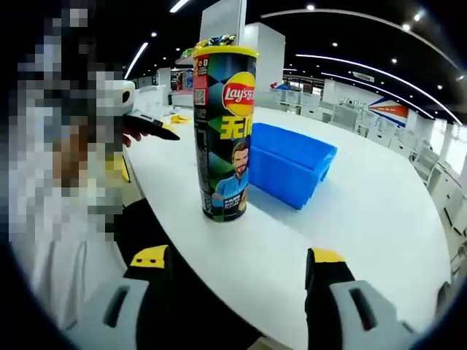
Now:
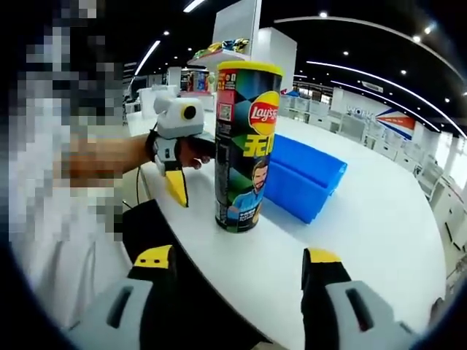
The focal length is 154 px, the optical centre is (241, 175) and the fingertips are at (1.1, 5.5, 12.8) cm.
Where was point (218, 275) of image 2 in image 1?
[209, 270]
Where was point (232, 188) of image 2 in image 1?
[213, 174]
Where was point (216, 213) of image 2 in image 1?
[202, 203]
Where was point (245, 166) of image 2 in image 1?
[224, 150]
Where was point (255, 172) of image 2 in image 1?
[234, 155]
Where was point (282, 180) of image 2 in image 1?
[267, 166]
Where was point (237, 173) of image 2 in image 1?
[216, 157]
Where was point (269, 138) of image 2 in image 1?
[246, 119]
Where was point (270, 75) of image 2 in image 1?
[243, 56]
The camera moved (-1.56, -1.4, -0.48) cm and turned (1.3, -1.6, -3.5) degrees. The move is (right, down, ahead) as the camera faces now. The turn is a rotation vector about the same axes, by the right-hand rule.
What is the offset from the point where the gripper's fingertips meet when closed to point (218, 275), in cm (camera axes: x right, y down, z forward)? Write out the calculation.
Match in image 1: (209, 270)
Lens distortion: too large to triangulate
Depth by eye: about 15.0 cm
Right of the camera: about -2.7 cm
Down from the camera: about 11.6 cm
Offset = (right, down, depth) - fingertips = (-2.7, 11.6, 15.0) - (1.1, 5.5, 12.8) = (-3.8, 6.1, 2.2) cm
Would the fingertips close on that exact spot? no
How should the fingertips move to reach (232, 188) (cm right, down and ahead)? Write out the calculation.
Match in image 1: (213, 174)
Lens distortion: small
Without the rotation = (213, 174) rotated by (-1.3, 1.6, 3.5) degrees = (217, 176)
Shift in x = 217 - 232 = -15 px
Pixels from centre = 217 - 241 = -24 px
Depth = (focal length * move right - pixels from centre * move ahead) / shift = (154 * (-1.56) - (-24) * (-0.48)) / (-15) = (-240.24 - 11.52) / (-15) = -251.76 / (-15) = 16.8 cm
Right of the camera = (x - centre x) * depth / focal length = (232 - 241) * 16.8 / 154 = -1.0 cm
Down from the camera = (y - centre y) * depth / focal length = (188 - 175) * 16.8 / 154 = 1.4 cm
Offset = (right, down, depth) - fingertips = (-1.0, 1.4, 16.8) - (1.1, 5.5, 12.8) = (-2.1, -4.1, 4.0) cm
Would the fingertips close on that exact spot? no
